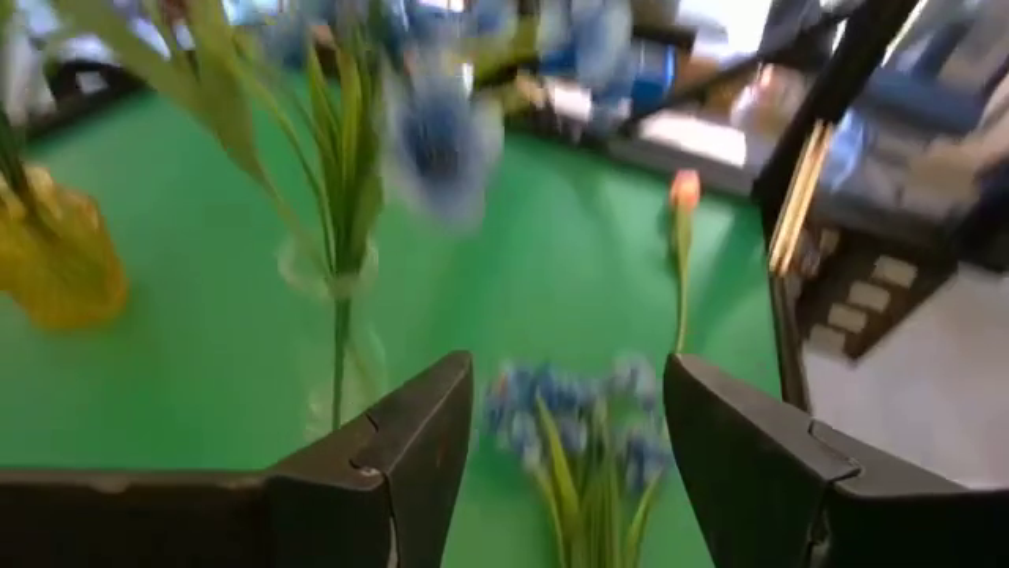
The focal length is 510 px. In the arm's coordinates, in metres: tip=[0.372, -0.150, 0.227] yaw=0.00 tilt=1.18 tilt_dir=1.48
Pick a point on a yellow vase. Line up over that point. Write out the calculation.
Yellow vase: at (57, 259)
Where the gripper would land: below the image
Offset right in the image ≈ -0.280 m
Offset up in the image ≈ 0.193 m
Image right, in the arm's axes = (cos(yaw), sin(yaw)) = (cos(0.00), sin(0.00)) = (1.000, 0.000)
Image up, in the arm's axes = (-sin(yaw), cos(yaw)) = (0.000, 1.000)
Move = offset right · image right + offset up · image up = -0.280 · (1.000, 0.000) + 0.193 · (0.000, 1.000) = (-0.280, 0.193) m
Target = tip + move = (0.372, -0.150) + (-0.280, 0.193) = (0.092, 0.043) m
Distance to move = √((-0.280)² + 0.193²) = 0.340 m
Lined up before moving (within 0.02 m)? 0.340 ≥ 0.02, so no
